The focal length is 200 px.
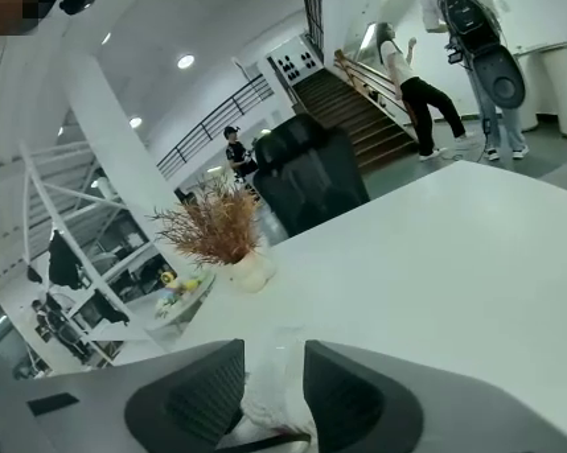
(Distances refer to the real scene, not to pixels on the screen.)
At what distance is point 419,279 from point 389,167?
2503 mm

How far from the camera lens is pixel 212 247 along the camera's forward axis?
0.363m

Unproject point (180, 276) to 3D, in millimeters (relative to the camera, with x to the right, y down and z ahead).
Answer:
(-693, 332, 1223)

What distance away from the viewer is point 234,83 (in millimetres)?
5030

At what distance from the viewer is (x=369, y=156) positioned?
2507 mm

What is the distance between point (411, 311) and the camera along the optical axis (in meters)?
0.200

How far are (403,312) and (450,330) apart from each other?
59 mm

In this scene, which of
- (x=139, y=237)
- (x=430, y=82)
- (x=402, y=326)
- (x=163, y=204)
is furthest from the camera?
(x=139, y=237)

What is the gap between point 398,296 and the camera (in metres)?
0.229

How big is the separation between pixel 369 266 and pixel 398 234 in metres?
0.090

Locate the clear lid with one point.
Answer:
(271,392)

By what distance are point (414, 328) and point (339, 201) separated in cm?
77.1

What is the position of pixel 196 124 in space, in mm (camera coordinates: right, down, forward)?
(-2626, -3133, 5484)

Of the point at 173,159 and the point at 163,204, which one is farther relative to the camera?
the point at 173,159

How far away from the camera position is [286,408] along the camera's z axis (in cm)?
17.0

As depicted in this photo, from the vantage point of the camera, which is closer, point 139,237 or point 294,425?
point 294,425

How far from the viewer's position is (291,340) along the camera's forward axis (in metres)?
0.258

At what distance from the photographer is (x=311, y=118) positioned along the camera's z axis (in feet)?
2.691
